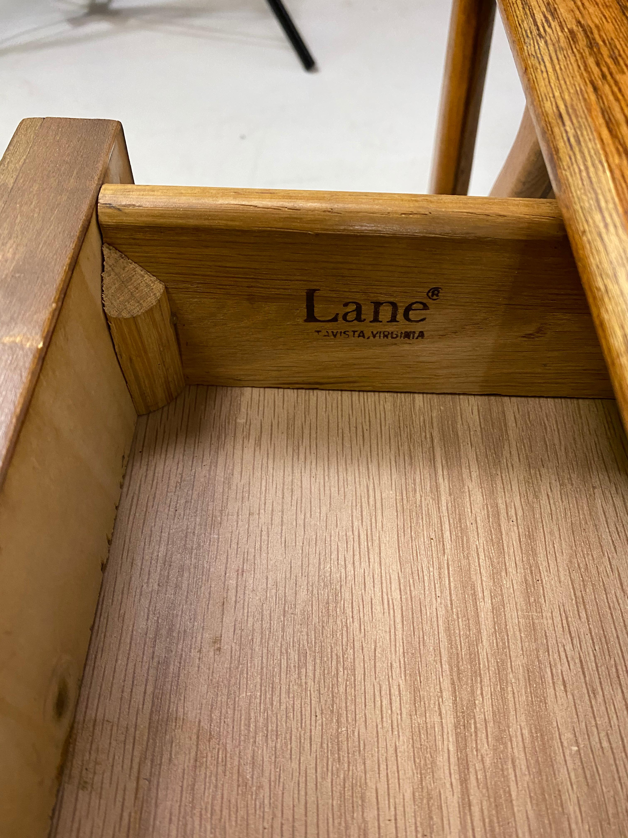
- Depth to the wooden corner block at 141,332, please.
- 362 millimetres
- Depth to pixel 457,709, please.
- 338 millimetres
- Depth to the branded logo stamp at 372,318, please.
- 372 millimetres
- Depth to pixel 286,311, please.
- 368 millimetres
- Depth to pixel 7,300, please.
- 316 millimetres
- Depth to pixel 503,511, please.
- 376 millimetres
